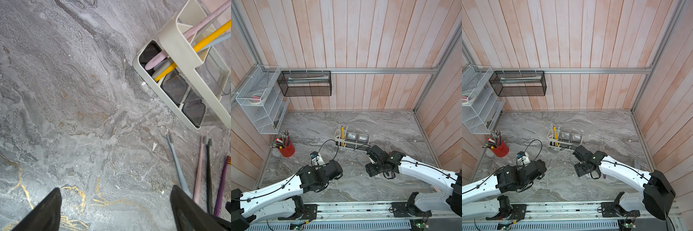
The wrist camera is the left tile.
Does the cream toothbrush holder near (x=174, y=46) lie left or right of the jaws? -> Right, I think.
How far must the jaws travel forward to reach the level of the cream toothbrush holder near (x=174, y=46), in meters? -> Still 0.15 meters.
